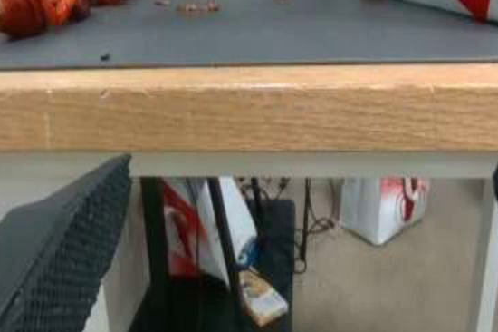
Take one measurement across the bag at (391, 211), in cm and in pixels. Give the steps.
True size ≈ 34.3 cm
Opposite edges: (340, 211), (425, 211)
Size in the image = 425 − 340 = 85 px
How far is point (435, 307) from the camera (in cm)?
133.6
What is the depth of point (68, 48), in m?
0.25
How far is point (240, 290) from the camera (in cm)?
122.4
